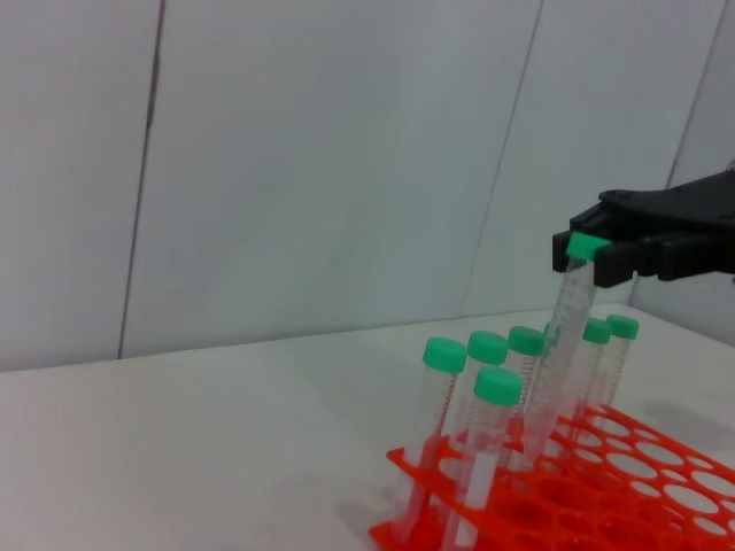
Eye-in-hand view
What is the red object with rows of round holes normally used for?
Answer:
It is normally used to hold tubes upright.
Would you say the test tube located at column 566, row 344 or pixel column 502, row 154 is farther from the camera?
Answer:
pixel column 502, row 154
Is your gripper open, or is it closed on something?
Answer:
It is closed around a clear tube with a green cap.
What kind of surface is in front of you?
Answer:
It is a plain, pale, flat tabletop.
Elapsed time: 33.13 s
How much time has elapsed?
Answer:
33.13 s
